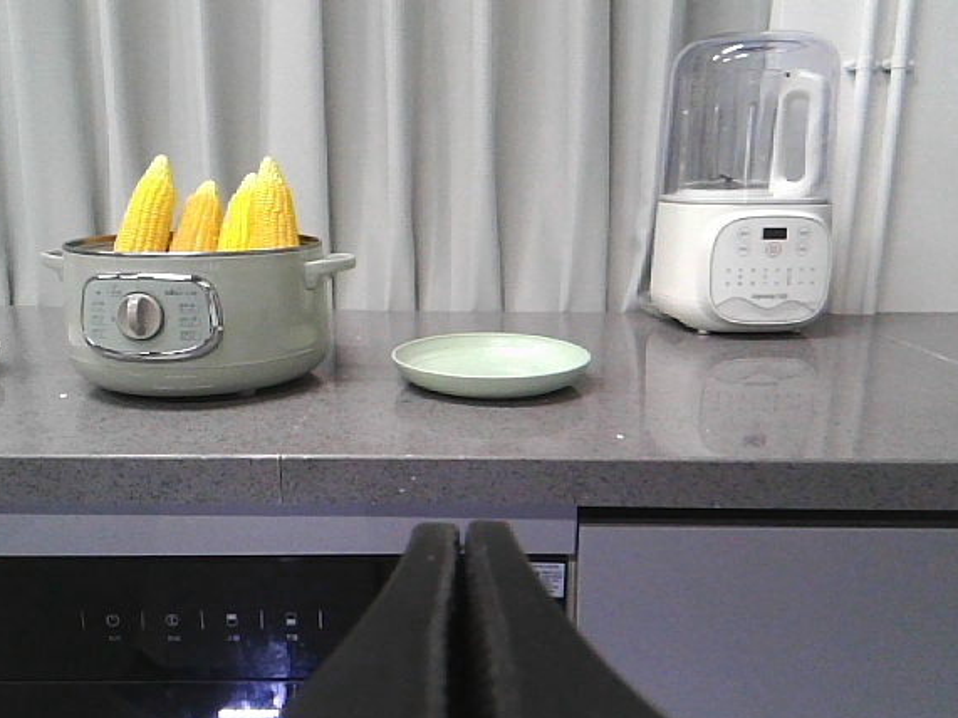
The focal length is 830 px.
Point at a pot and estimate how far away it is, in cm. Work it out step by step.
Pixel: (160, 322)
Opposite edges: (66, 315), (329, 315)
Span in the image = 329 - 66 = 263 px
Actual span ~ 24.0 cm
Depth = focal length * actual span / span in the image = 830 * 24.0 / 263 = 75.7 cm
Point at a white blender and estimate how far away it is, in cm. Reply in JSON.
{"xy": [742, 225], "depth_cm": 101.9}
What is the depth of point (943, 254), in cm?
121.2
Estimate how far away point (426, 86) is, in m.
1.21
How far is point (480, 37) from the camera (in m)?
1.17
